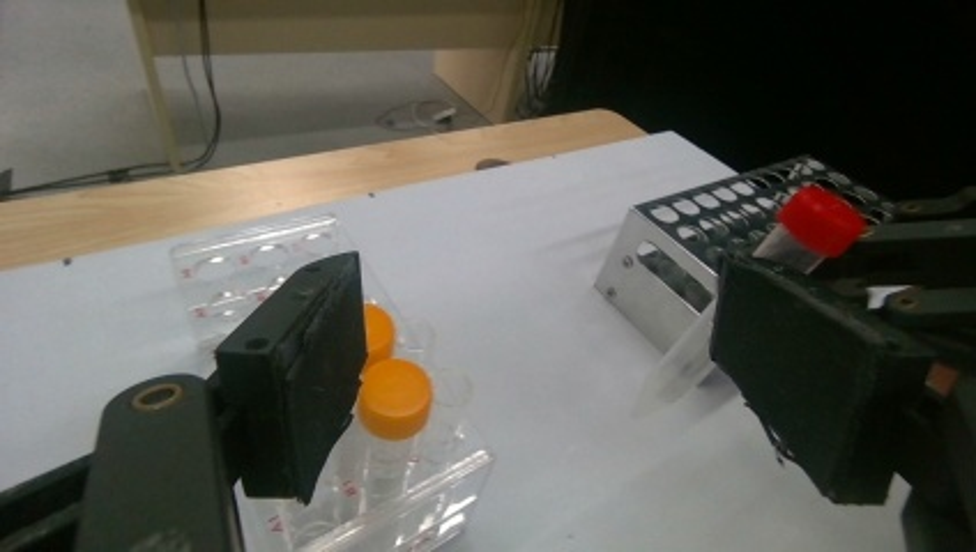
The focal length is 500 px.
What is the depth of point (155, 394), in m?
0.063
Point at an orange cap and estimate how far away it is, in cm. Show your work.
Location: (397, 389)
Endpoints: (387, 438), (402, 362)
Size in pixels = √((402 - 387)² + (438 - 362)²) = 77 px
Real size ≈ 2.1 cm
Depth = focal length × real size / size in pixels = 500 × 2.1 / 77 = 13.6 cm
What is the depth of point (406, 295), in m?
0.330
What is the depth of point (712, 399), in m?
0.316
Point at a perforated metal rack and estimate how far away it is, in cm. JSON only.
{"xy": [680, 231], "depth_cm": 31.5}
